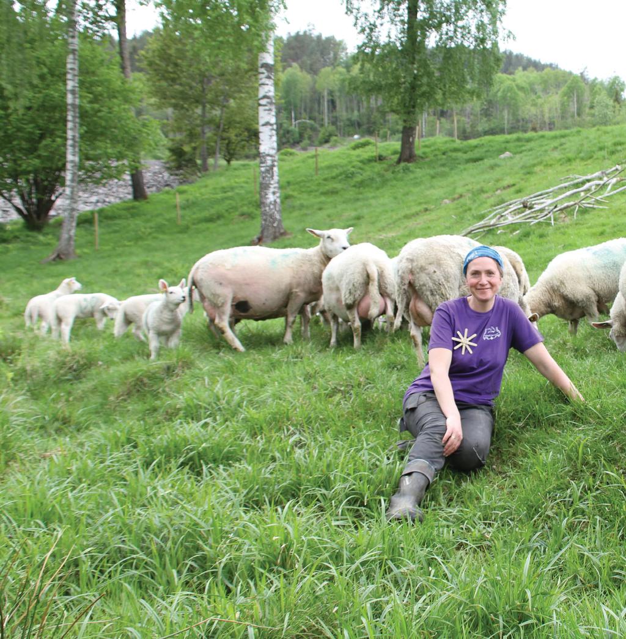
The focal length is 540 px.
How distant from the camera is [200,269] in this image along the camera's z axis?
7145mm

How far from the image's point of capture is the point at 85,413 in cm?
494

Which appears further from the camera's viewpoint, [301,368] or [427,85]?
[427,85]

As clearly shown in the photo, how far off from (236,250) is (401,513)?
16.8 feet

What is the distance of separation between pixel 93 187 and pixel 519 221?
23593mm

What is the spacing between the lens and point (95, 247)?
752 inches

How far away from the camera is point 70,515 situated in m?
2.81

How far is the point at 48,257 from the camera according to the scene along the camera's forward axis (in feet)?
56.9

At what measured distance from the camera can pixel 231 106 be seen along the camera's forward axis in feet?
119

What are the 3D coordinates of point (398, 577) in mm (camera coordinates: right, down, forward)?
(373, 1130, 2354)

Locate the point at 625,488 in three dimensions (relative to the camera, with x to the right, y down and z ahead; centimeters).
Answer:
(164, 89, 282)

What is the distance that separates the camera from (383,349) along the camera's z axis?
20.0 feet

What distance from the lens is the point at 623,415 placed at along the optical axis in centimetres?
331

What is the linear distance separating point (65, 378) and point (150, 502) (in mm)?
3517

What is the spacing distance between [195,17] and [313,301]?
10129 millimetres

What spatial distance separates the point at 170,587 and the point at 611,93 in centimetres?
9307

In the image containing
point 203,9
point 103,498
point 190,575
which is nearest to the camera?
point 190,575

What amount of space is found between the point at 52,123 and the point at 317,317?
1677cm

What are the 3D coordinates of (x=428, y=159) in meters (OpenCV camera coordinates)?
(5.14, -7.15, 23.98)

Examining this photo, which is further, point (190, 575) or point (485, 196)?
point (485, 196)

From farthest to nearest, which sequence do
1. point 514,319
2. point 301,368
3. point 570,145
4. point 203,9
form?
point 570,145 → point 203,9 → point 301,368 → point 514,319

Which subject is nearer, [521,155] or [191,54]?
[191,54]

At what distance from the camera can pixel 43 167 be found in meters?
20.4
